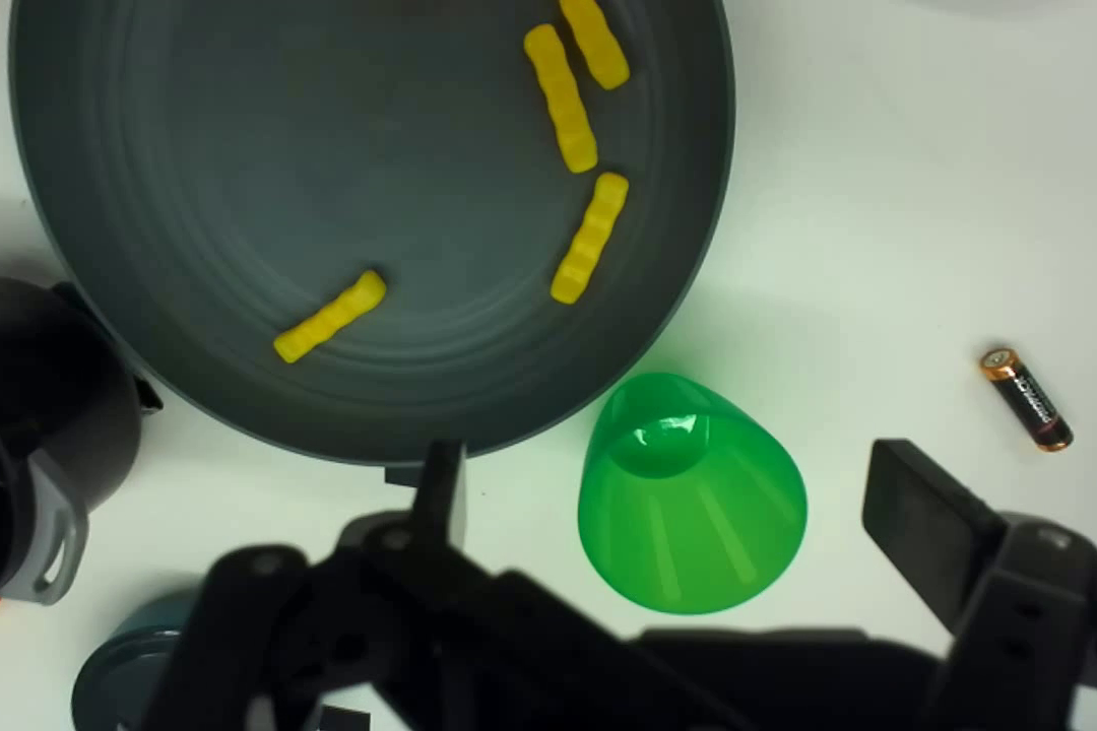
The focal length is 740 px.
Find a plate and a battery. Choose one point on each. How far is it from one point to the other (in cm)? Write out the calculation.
Plate: pixel (435, 151), depth ≈ 28.4 cm
Battery: pixel (1026, 398), depth ≈ 30.3 cm
Difference in the image plane ≈ 25.7 cm
Depth difference = 30.3 - 28.4 = 1.9 cm
Total distance = √(difference in the image plane² + depth difference²) = √(25.7² + 1.9²) = 25.8 cm
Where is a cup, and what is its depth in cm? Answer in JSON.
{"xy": [693, 508], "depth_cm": 29.9}
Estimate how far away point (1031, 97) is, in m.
0.275
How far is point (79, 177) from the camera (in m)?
0.273
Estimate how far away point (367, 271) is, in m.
0.293
